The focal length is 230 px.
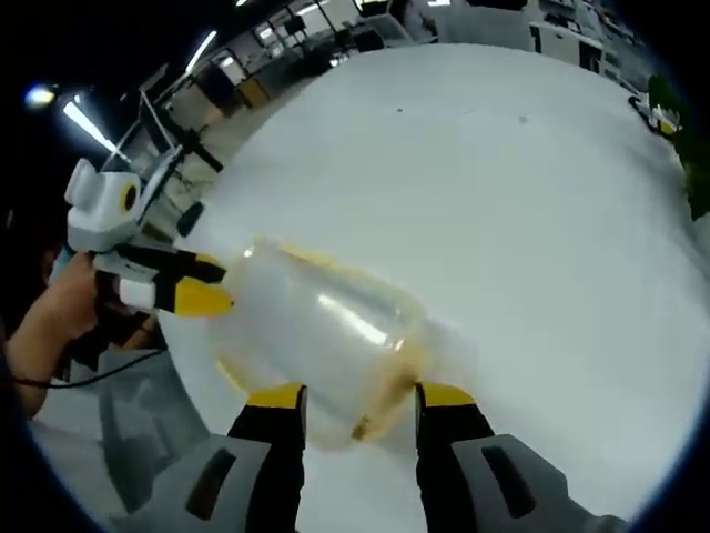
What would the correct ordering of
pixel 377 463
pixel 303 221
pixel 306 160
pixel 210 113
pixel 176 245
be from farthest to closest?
pixel 210 113 → pixel 176 245 → pixel 306 160 → pixel 303 221 → pixel 377 463

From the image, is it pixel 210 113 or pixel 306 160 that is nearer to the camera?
pixel 306 160

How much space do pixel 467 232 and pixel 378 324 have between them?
0.12 m

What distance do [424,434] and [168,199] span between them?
3.852 ft

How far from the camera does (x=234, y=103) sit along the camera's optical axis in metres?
3.71

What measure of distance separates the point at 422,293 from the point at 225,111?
6.02m

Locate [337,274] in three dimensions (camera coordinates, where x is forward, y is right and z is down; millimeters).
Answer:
(239, -21, 1)

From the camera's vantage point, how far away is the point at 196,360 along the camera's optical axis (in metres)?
0.28

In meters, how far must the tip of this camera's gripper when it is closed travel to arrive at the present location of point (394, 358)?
0.06

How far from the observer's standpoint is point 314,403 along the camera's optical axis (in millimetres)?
193

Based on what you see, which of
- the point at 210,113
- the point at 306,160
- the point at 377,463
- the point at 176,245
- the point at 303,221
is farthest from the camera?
the point at 210,113

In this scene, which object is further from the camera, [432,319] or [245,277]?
[245,277]

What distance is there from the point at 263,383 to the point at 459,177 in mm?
317

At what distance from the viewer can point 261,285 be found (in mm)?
281

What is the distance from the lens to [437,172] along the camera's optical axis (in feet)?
0.81

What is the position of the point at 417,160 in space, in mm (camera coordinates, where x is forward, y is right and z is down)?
(267, 75, -143)

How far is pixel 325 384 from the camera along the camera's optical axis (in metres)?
0.20

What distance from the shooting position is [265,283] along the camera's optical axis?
0.28 metres

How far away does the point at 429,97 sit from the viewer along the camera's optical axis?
0.33 metres

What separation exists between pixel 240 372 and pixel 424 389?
23.7 centimetres

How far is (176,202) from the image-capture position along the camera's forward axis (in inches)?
30.90

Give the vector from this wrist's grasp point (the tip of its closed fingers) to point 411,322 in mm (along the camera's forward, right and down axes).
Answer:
(65, 33, -14)

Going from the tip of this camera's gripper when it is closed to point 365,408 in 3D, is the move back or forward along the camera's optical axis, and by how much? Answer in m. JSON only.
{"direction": "forward", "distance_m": 0.047}

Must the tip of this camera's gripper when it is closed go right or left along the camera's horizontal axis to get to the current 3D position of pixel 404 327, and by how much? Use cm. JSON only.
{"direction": "right", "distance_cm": 2.7}

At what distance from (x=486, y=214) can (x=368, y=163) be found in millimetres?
174

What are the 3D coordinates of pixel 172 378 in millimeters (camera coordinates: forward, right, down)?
(300, -344, 193)
